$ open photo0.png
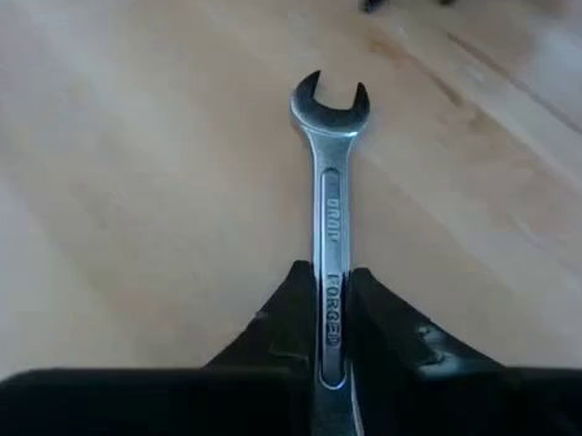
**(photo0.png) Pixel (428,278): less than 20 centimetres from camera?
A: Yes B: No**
A

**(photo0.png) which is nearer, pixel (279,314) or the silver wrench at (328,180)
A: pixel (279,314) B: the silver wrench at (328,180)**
A

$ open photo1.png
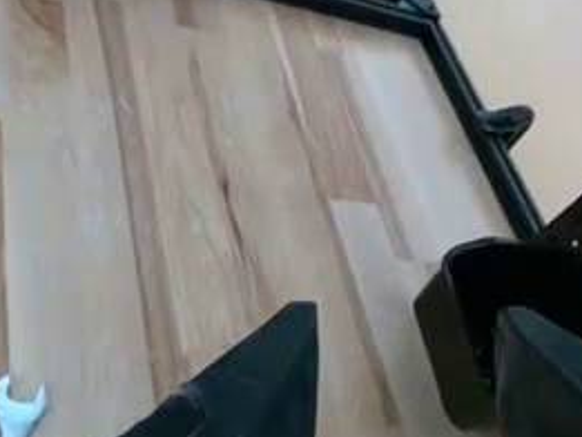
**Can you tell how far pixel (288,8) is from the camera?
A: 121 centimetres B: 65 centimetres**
B

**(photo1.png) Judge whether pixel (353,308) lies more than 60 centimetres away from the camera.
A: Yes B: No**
B

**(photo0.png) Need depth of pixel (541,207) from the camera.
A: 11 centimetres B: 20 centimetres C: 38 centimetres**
A

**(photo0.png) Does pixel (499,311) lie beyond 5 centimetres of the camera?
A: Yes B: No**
A

